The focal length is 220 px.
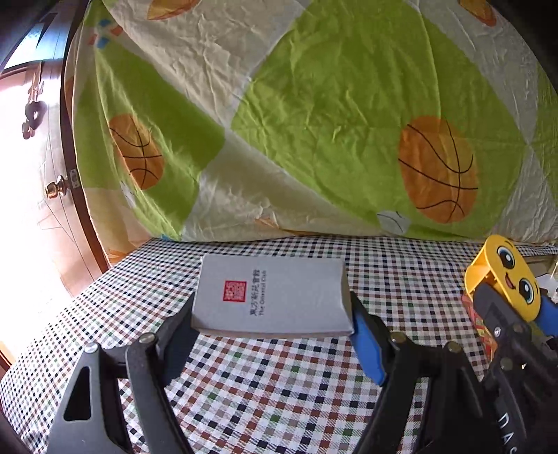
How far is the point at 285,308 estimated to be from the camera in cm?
9.2

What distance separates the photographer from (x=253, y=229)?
36.7cm

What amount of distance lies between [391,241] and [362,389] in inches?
10.41

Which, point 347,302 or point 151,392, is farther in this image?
point 347,302

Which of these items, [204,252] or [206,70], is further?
[204,252]

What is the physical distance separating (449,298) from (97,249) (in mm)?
799

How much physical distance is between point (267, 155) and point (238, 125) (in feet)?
0.214

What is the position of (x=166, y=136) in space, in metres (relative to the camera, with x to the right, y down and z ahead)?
(-0.179, -0.174, 0.300)

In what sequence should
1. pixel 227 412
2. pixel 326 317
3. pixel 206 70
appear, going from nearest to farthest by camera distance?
pixel 326 317 → pixel 227 412 → pixel 206 70

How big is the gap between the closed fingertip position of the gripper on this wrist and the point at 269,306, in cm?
3.8

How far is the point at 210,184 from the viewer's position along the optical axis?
336mm

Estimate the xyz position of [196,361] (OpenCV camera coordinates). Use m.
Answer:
(-0.073, 0.119, 0.174)

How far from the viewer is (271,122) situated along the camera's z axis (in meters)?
0.264

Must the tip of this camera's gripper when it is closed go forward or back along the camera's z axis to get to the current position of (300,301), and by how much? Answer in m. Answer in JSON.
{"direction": "back", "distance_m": 0.037}

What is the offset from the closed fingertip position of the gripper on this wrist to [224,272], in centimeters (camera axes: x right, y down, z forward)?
(-2.4, -1.8, -2.6)

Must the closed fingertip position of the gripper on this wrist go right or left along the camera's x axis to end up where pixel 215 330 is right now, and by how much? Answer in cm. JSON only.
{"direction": "left", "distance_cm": 2.5}

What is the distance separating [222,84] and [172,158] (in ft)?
0.494

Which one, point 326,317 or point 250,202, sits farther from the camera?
point 250,202

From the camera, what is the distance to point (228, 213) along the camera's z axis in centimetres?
35.7

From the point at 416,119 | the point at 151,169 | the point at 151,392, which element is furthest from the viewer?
the point at 151,169

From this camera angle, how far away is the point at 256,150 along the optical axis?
30.3 cm

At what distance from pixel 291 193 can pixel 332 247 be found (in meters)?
0.106

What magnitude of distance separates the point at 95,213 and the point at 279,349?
1.735 feet

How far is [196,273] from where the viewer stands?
1.028ft

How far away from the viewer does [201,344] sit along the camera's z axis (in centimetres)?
19.2

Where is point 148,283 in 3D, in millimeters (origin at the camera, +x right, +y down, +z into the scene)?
(-199, 72, 297)

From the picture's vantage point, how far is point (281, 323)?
8.7cm
